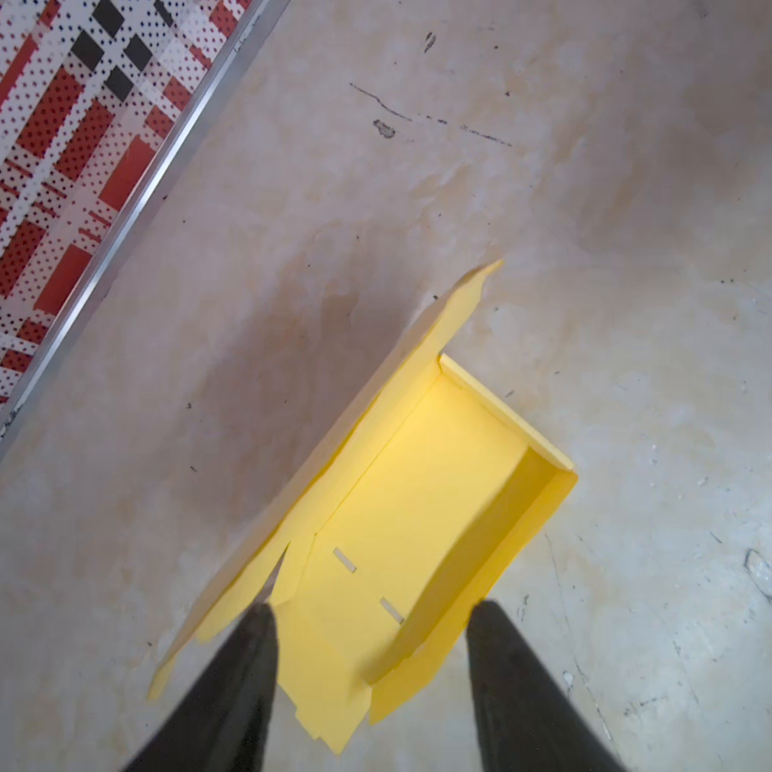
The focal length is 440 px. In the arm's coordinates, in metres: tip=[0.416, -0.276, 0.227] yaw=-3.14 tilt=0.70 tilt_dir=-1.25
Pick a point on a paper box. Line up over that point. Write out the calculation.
Paper box: at (430, 484)
Going straight down, the gripper lands at: (447, 521)
Gap right in the picture ≈ -0.011 m
Gap up in the picture ≈ 0.023 m
Picture right, in the arm's axes = (cos(yaw), sin(yaw)) = (cos(-3.14), sin(-3.14)) = (-1.000, -0.002)
Picture up, in the arm's axes = (-sin(yaw), cos(yaw)) = (0.002, -1.000)
Move = gap right × picture right + gap up × picture up = -0.011 × (-1.000, -0.002) + 0.023 × (0.002, -1.000) = (0.011, -0.023) m
Goal = tip + move = (0.416, -0.276) + (0.011, -0.023) = (0.427, -0.299) m
Length of the move = √(0.011² + (-0.023)²) = 0.025 m
Already lined up (within 0.02 m)? 0.025 ≥ 0.02, so no
